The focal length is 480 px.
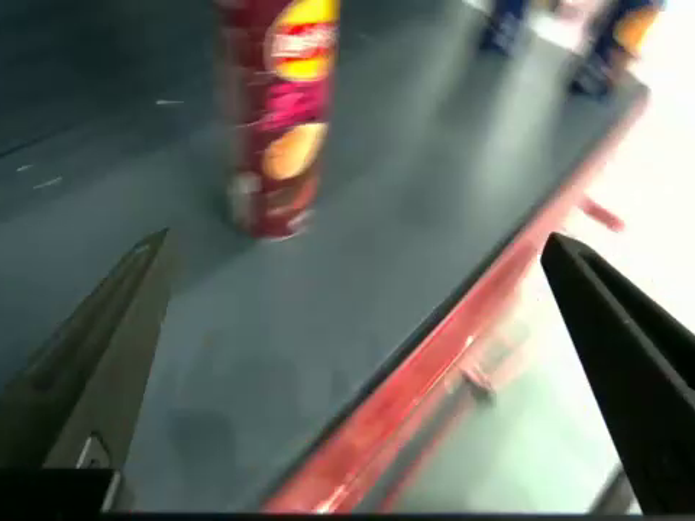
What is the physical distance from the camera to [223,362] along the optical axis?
303mm

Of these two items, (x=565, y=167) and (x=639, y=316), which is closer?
(x=639, y=316)

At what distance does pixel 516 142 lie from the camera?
49.2 cm

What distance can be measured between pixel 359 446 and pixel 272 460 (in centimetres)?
5.5

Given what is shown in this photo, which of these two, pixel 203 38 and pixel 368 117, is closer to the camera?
pixel 203 38

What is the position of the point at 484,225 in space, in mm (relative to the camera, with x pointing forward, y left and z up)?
(408, -116, 30)

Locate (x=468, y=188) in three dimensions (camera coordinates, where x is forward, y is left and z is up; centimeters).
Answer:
(43.7, -10.9, 6.4)

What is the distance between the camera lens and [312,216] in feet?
1.296

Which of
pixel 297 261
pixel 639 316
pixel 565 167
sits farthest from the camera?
pixel 565 167

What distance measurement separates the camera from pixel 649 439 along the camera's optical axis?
3.47 inches

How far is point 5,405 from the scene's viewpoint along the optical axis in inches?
2.85

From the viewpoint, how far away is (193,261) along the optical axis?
1.159 ft

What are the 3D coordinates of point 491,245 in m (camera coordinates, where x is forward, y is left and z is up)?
(0.393, -0.117, 0.012)

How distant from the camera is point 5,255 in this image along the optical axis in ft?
1.112

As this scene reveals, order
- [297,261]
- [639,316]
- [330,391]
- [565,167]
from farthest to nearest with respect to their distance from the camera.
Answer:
[565,167] → [297,261] → [330,391] → [639,316]

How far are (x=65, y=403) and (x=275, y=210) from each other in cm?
28.4

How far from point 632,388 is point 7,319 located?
0.354 metres

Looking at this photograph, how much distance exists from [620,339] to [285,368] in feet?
0.769

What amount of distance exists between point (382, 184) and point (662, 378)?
357mm

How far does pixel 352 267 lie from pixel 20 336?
23.1 centimetres

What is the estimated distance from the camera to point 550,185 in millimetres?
451

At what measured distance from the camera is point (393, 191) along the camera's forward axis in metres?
0.424

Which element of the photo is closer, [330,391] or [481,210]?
[330,391]
